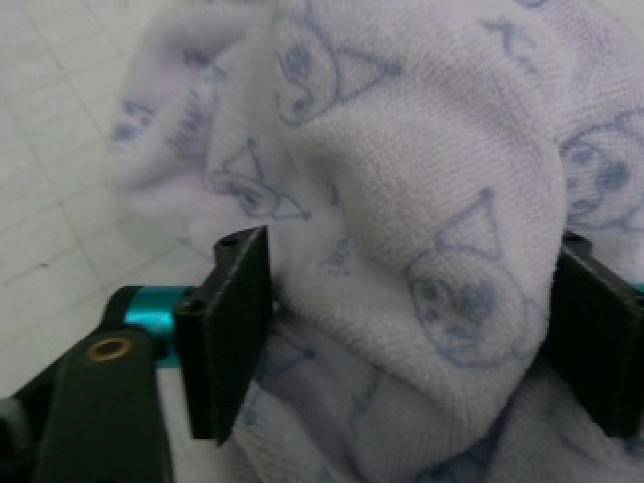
[INFO] pixel (x=226, y=260) distance to camera: 85 mm
[INFO] pixel (x=93, y=184) distance to camera: 152 mm
[INFO] pixel (x=479, y=119) distance to camera: 72 mm
[INFO] pixel (x=590, y=318) distance to camera: 75 mm
[INFO] pixel (x=57, y=113) distance to camera: 168 mm
[INFO] pixel (x=602, y=379) distance to camera: 72 mm
